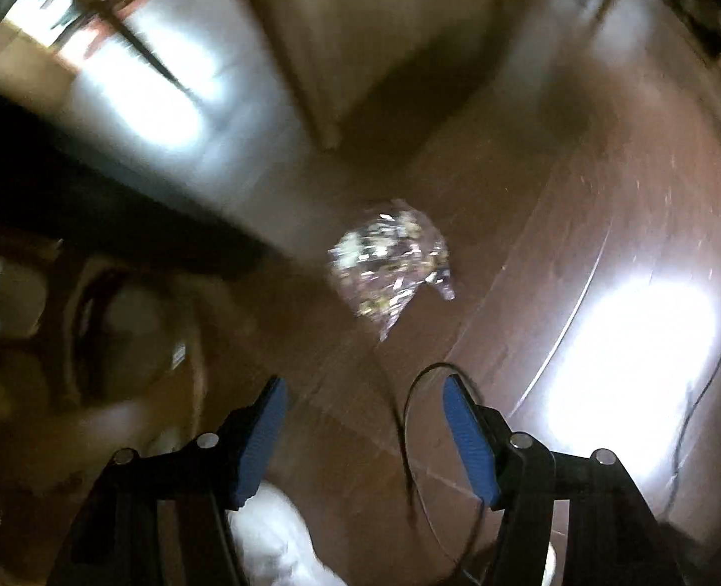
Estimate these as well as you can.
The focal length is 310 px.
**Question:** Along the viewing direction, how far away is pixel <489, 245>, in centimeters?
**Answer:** Seen from the camera, pixel <489, 245> lies at a depth of 29.3 centimeters.

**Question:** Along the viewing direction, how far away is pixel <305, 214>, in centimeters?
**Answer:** Seen from the camera, pixel <305, 214> lies at a depth of 31.7 centimeters.

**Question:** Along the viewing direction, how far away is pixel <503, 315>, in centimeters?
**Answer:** Seen from the camera, pixel <503, 315> lies at a depth of 28.6 centimeters.

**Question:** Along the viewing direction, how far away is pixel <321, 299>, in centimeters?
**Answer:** Seen from the camera, pixel <321, 299> lies at a depth of 30.9 centimeters.

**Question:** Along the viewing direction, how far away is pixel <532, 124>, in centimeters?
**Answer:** Seen from the camera, pixel <532, 124> lies at a depth of 29.2 centimeters.

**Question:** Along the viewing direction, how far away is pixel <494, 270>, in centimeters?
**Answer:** Seen from the camera, pixel <494, 270> lies at a depth of 29.1 centimeters.

